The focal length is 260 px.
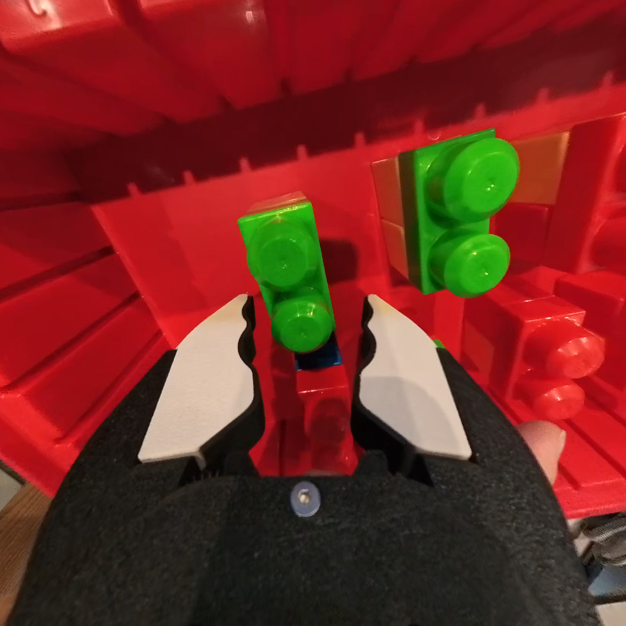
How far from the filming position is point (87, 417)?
5.13 inches

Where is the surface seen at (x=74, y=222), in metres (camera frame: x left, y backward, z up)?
(0.130, -0.143, 0.049)

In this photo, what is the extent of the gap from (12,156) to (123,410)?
0.137 metres

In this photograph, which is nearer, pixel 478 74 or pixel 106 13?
pixel 106 13

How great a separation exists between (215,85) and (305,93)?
0.054 m

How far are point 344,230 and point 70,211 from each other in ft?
0.505

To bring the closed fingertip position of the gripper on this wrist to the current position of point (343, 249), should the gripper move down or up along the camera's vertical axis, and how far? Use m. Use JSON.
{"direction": "up", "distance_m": 0.034}

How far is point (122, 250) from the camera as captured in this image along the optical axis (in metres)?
0.168

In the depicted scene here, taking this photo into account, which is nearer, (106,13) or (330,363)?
(106,13)

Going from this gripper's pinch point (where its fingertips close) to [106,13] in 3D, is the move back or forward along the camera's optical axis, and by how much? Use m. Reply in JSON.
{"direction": "back", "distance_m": 0.087}

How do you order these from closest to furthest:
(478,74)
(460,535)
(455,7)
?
(460,535) → (455,7) → (478,74)

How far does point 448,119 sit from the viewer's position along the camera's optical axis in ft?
0.474

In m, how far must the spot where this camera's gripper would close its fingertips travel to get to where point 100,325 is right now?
0.121

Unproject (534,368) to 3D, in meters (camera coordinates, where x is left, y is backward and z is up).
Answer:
(-0.128, -0.152, -0.032)

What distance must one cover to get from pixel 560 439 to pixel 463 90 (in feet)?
0.549

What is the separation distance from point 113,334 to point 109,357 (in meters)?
0.014

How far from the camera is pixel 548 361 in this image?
13.6 centimetres

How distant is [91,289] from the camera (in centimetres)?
14.7

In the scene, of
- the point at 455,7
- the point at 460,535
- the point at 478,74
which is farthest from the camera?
the point at 478,74

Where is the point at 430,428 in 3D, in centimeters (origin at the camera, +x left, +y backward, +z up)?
(-3.0, -6.6, -2.9)

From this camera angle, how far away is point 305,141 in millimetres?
147

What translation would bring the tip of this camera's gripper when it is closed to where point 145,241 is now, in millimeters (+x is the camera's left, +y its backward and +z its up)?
(104, -22, 37)

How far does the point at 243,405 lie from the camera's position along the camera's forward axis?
0.072 m

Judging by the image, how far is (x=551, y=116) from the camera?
14.6cm

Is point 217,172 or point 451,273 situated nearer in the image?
point 451,273

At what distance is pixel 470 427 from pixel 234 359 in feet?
0.229

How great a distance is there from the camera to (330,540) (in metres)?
0.045
